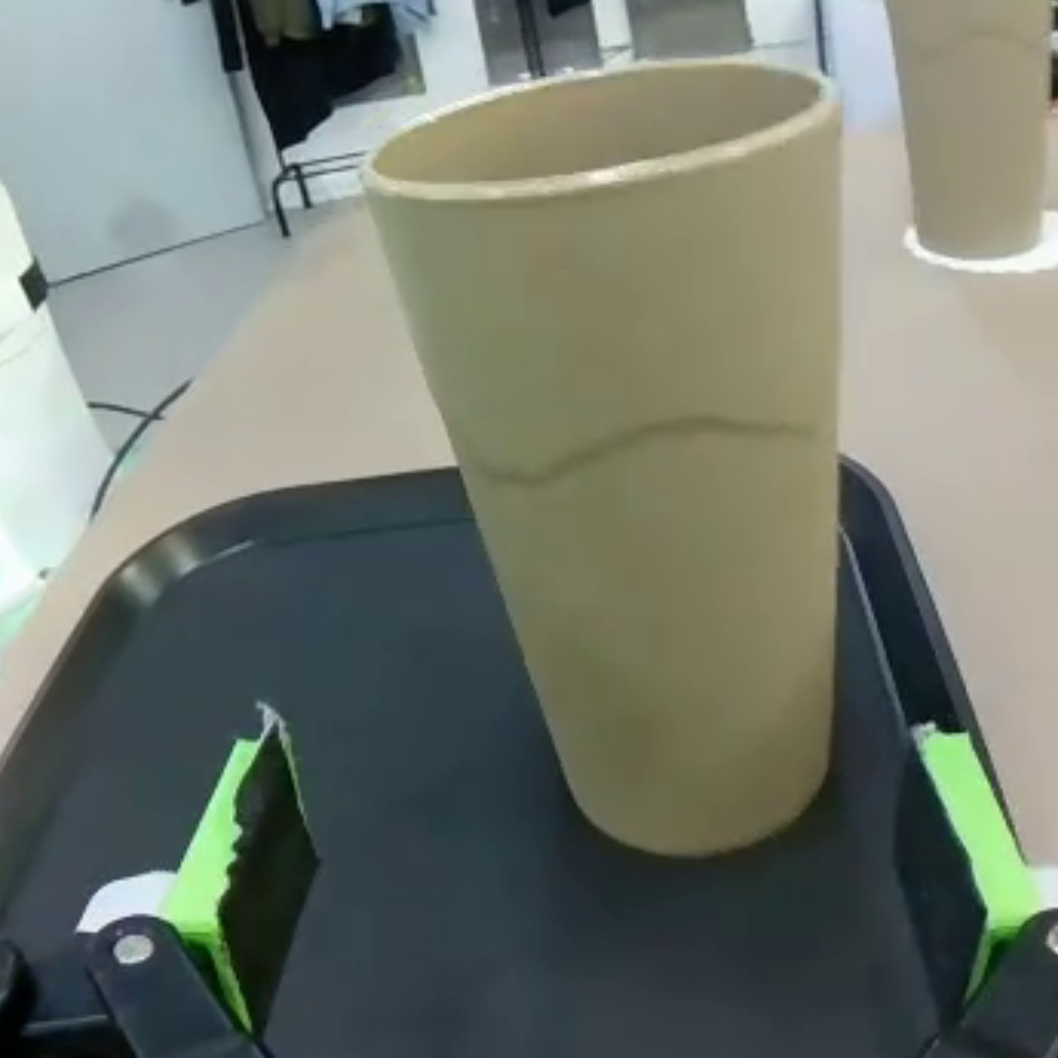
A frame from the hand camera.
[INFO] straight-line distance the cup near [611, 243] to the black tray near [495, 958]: 15.4 cm.
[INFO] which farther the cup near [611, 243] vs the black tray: The black tray.
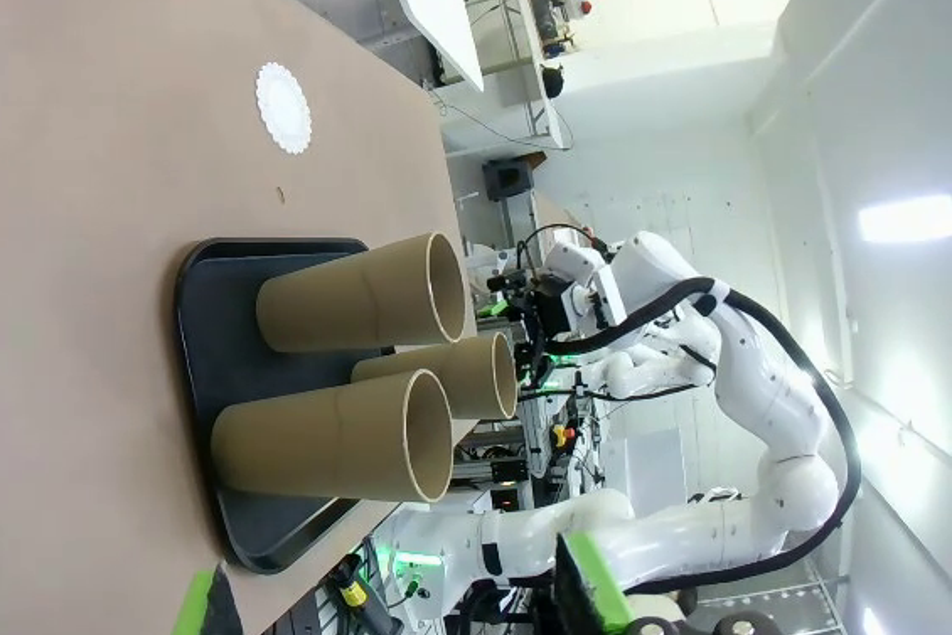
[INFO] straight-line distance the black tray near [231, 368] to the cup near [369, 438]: 15.2 cm.
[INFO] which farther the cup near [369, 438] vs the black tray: The black tray.
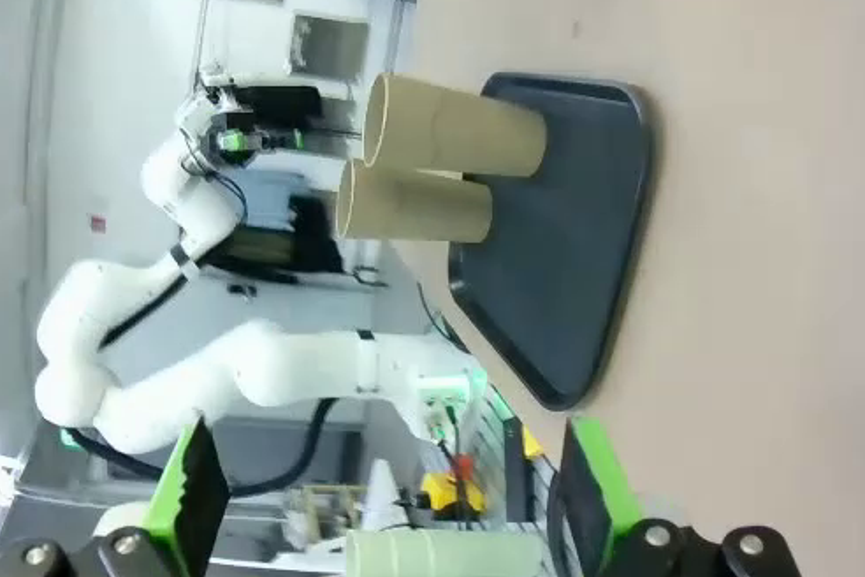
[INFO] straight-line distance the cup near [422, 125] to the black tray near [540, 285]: 17.3 cm.
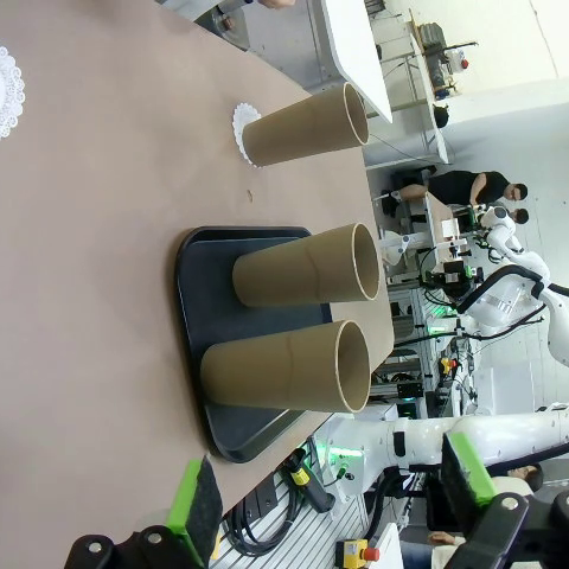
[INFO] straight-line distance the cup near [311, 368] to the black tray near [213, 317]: 15.1 cm.
